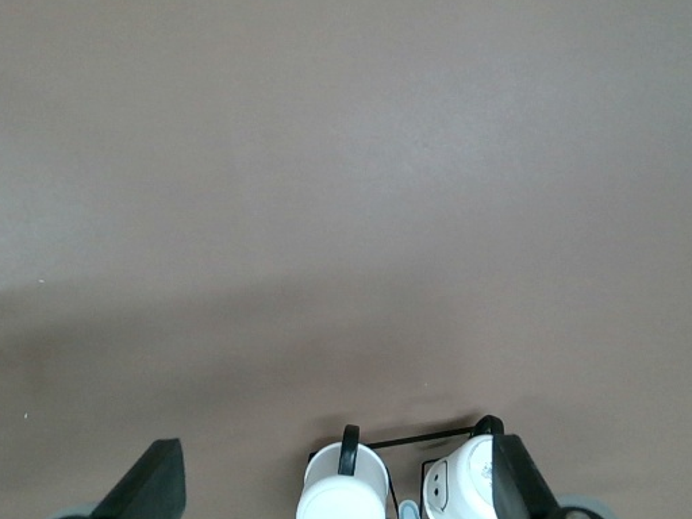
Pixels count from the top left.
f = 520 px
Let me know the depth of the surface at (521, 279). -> 0.614 m
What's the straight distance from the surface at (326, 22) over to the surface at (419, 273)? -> 0.307 m
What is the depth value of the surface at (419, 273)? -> 0.620 m
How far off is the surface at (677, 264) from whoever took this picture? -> 0.602 m
